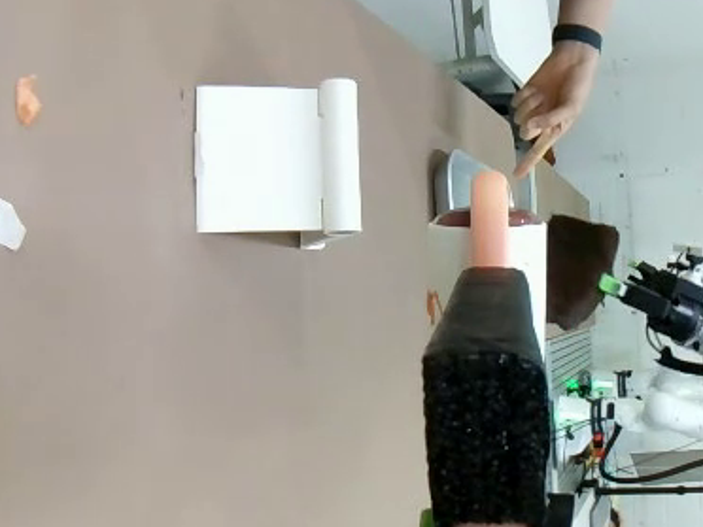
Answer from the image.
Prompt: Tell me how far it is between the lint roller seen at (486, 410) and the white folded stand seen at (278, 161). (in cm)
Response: ~39.7 cm

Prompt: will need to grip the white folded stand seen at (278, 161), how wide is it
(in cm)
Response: 11.2 cm

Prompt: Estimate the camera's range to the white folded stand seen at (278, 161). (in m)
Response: The camera is 0.452 m from the white folded stand seen at (278, 161).

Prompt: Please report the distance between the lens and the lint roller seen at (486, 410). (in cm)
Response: 9.2 cm.

